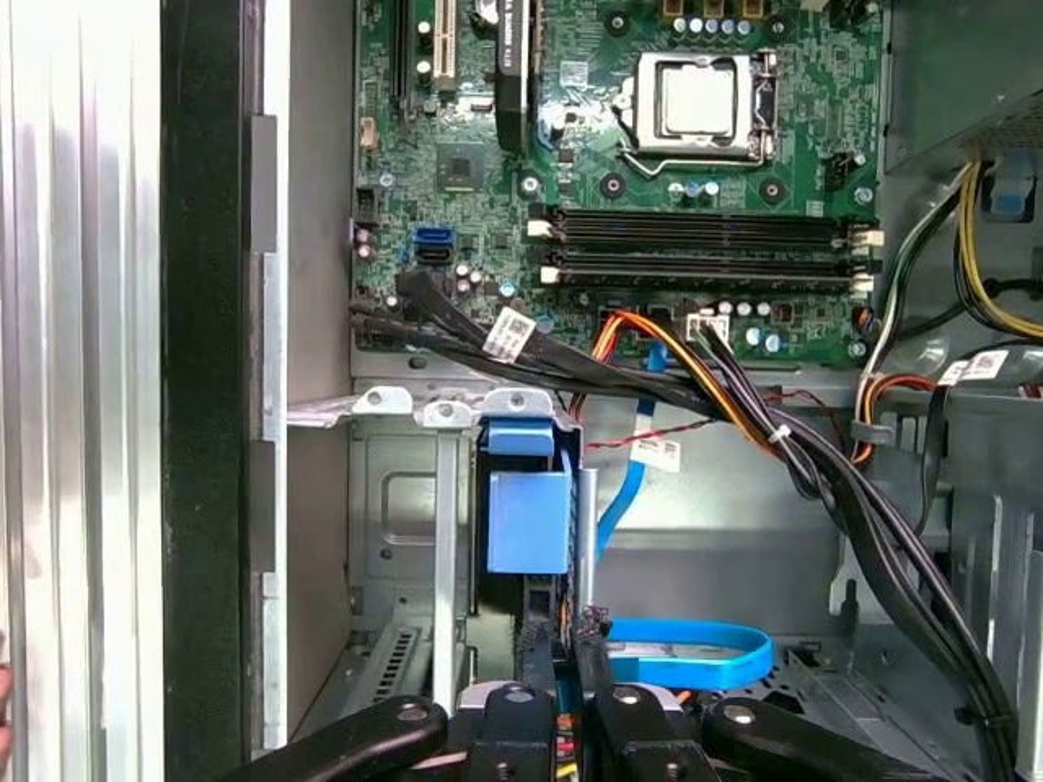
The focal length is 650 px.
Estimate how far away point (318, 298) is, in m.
0.254
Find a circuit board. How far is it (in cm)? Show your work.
Pixel: (432, 166)
Edges: (356, 165), (875, 185)
Size in pixels = √((875 - 356)² + (185 - 165)²) = 519 px
Actual size ≈ 24.2 cm
Depth = focal length × actual size / size in pixels = 650 × 24.2 / 519 = 30.3 cm
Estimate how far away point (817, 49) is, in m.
0.297
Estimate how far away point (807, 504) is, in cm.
32.7
